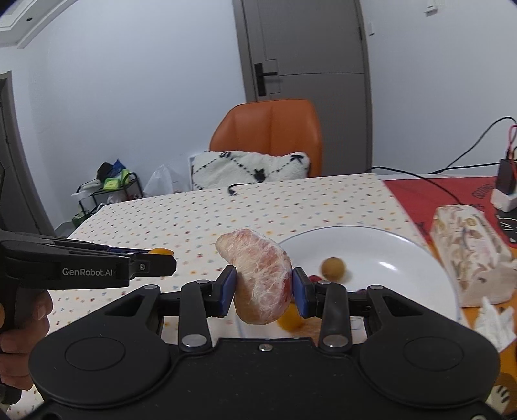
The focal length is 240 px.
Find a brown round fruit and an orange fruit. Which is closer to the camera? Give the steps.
Brown round fruit: at (333, 268), depth ≈ 24.0 cm
Orange fruit: at (289, 320), depth ≈ 19.6 cm
Depths: 19.6 < 24.0
Answer: orange fruit
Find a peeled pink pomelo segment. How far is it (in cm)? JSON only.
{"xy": [262, 275], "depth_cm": 13.9}
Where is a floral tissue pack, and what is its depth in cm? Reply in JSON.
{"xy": [469, 246], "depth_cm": 18.5}
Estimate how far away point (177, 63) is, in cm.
139.2
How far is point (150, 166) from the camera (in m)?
1.775
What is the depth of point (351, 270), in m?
0.254
